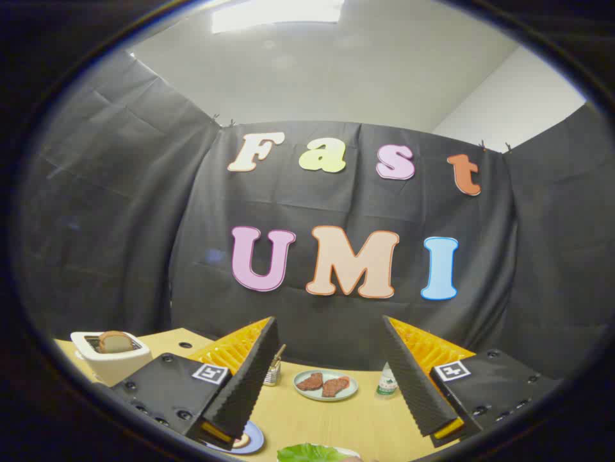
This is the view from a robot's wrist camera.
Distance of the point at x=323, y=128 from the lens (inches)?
39.5 inches.
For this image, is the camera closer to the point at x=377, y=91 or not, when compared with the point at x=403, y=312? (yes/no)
no
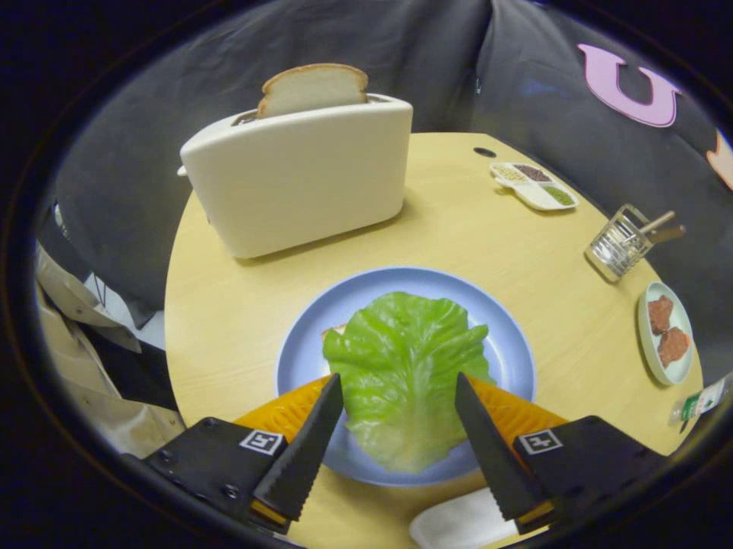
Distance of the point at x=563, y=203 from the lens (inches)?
12.8 inches.
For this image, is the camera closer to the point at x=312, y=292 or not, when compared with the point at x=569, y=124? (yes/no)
yes
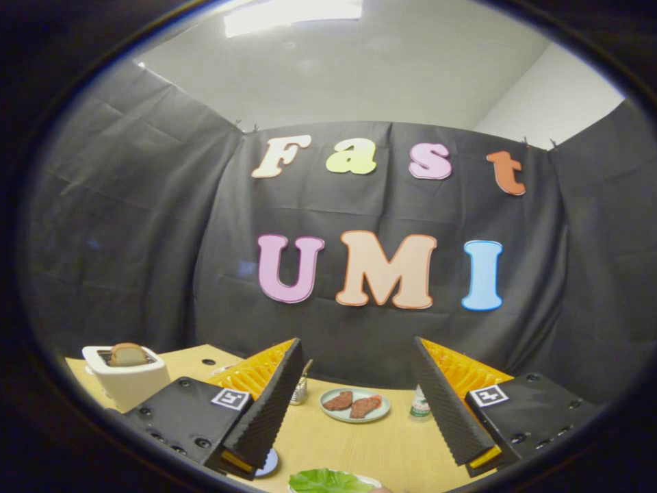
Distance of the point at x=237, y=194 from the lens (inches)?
39.6 inches.
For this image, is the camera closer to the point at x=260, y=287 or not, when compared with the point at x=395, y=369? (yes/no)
no
